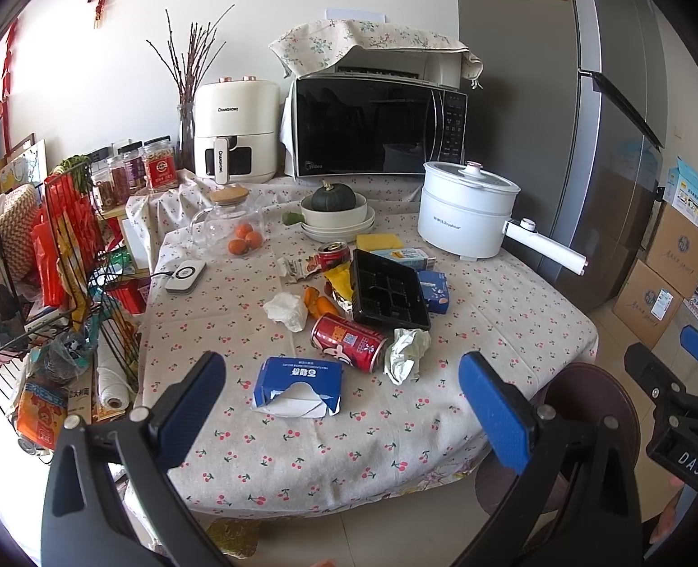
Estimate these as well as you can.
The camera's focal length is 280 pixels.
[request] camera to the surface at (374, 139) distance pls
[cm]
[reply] Around 60.4cm.
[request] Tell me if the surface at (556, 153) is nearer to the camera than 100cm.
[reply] Yes.
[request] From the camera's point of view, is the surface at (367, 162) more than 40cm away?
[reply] Yes.
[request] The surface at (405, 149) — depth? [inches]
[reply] It's roughly 25.2in from the lens.
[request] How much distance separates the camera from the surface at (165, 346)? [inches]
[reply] About 13.2in from the camera.
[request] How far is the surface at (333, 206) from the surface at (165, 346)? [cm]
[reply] Close to 42.4cm.
